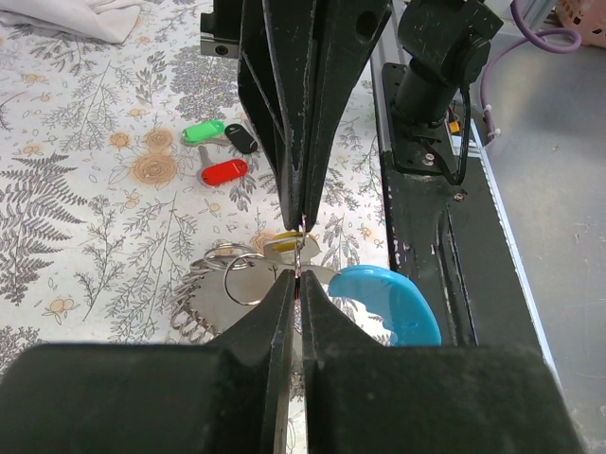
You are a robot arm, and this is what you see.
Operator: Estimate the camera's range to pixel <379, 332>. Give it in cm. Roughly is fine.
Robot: About 30 cm
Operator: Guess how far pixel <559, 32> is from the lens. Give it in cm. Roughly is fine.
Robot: About 60 cm
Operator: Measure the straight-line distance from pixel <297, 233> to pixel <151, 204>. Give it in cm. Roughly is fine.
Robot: About 23 cm
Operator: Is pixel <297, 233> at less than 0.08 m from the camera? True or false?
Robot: False
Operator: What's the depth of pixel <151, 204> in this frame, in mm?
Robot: About 340 mm
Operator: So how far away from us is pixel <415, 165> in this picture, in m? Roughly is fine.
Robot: About 0.40 m
